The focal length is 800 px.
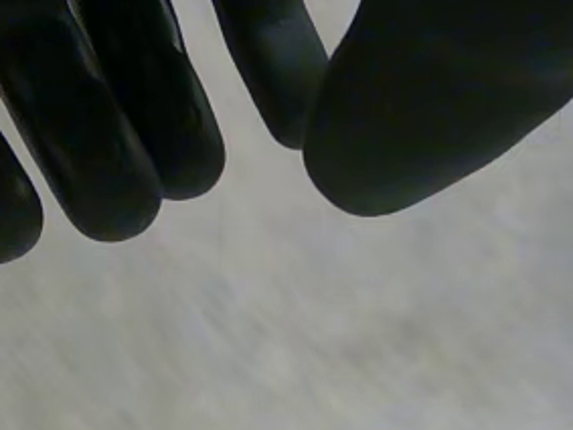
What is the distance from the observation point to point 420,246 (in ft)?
2.685

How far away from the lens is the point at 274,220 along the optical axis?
73.4 cm

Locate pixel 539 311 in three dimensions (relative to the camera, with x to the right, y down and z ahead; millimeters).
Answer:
(273, 106, 894)

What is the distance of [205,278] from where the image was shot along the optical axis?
69.2 centimetres

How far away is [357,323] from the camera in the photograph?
2.524 feet

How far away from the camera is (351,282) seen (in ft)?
2.527

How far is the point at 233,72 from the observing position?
727 mm

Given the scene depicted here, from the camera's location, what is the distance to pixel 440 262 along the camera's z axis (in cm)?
82.9

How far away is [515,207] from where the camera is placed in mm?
891

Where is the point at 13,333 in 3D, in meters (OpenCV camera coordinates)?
(-0.214, 0.093, 0.601)

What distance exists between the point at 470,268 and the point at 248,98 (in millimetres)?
302

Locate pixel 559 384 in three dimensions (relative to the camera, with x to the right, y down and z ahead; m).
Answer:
(0.298, 0.187, 0.898)

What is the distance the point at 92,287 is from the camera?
639mm
